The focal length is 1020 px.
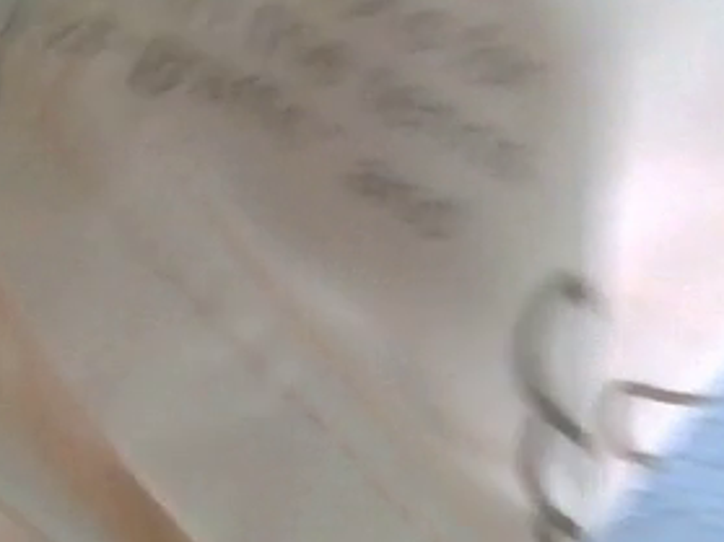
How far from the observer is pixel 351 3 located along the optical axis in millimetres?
98

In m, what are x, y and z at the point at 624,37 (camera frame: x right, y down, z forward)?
(0.030, -0.027, 0.114)

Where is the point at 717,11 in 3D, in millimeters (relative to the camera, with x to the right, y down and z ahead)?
(42, -31, 118)

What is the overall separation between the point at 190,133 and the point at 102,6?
14 millimetres

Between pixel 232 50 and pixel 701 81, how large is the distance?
2.35 inches

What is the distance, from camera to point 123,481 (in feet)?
0.312

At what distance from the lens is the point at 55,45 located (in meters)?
0.098

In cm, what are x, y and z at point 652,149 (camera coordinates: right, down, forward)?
(3.6, -1.5, 12.4)

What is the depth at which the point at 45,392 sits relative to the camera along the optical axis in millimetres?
97

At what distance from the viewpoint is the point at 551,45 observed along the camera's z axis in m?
0.109

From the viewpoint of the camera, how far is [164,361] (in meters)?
0.095

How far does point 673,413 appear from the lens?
6.13 inches

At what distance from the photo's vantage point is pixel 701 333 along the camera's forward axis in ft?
0.484

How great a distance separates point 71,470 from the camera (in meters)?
0.095
